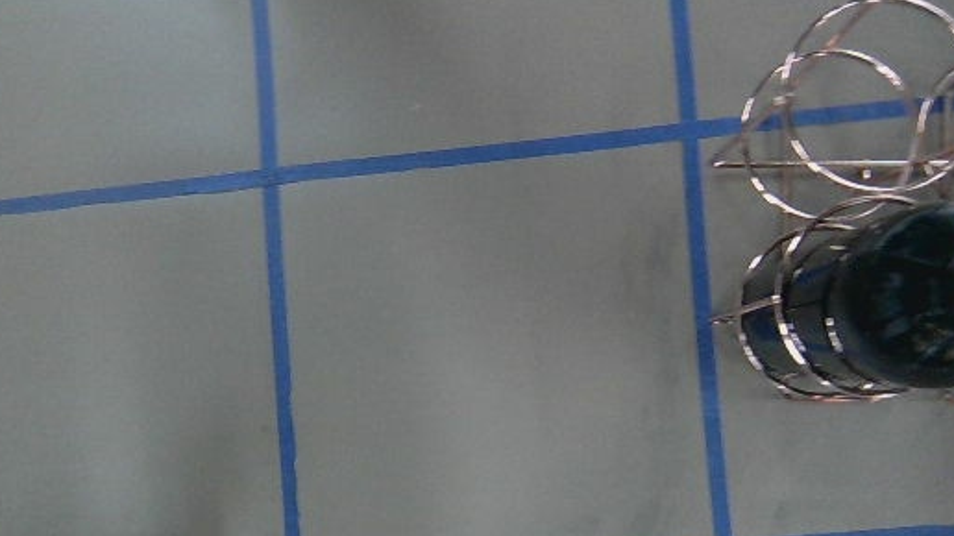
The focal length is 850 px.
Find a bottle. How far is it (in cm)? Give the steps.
Position in the image: (906, 291)
Edges: (898, 213), (898, 383)
Size in the image = 383 - 213 = 170 px
Actual size ≈ 6.4 cm
Depth = focal length * actual size / size in the image = 850 * 6.4 / 170 = 32.0 cm
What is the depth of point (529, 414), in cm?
48.8
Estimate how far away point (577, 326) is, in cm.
48.6
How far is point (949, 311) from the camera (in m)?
0.30
